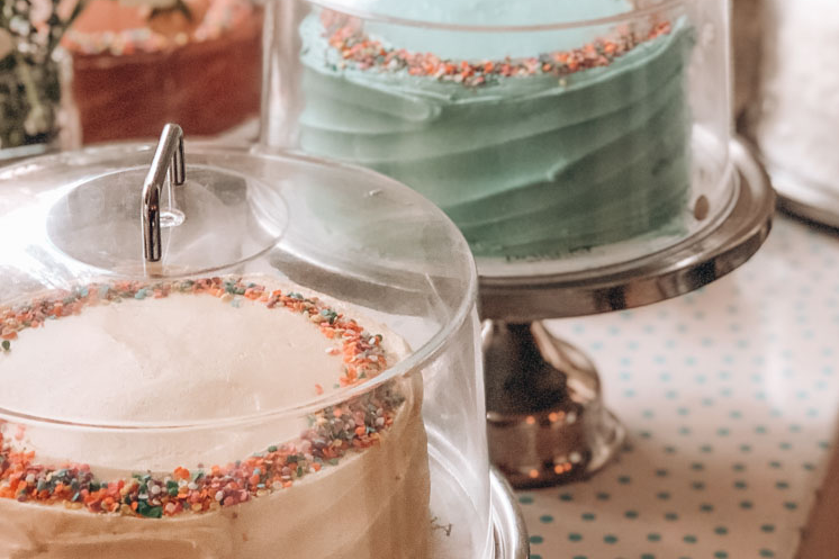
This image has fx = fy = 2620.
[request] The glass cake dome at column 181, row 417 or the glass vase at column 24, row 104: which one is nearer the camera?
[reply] the glass cake dome
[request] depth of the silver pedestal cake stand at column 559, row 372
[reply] approx. 1.73 metres
